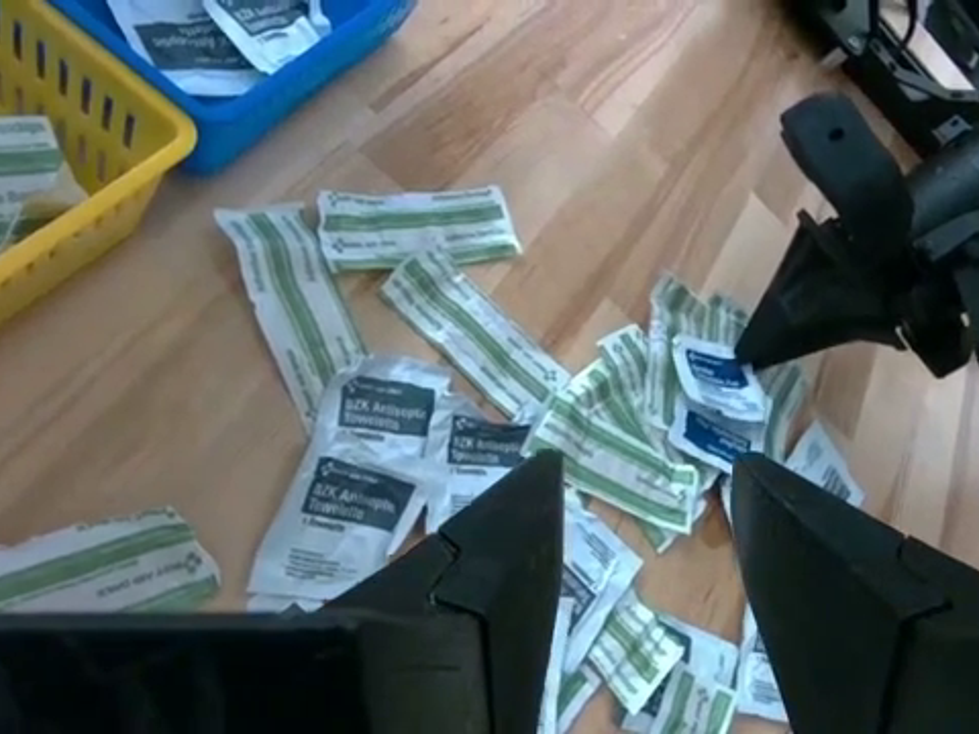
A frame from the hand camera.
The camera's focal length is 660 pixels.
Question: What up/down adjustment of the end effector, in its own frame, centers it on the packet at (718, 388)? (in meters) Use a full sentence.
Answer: The gripper's vertical error to the packet at (718, 388), expressed in its own frame, is 0.067 m down.

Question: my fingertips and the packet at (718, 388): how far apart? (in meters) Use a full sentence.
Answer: Measured at the fingertips, my distance to the packet at (718, 388) is 0.233 m.

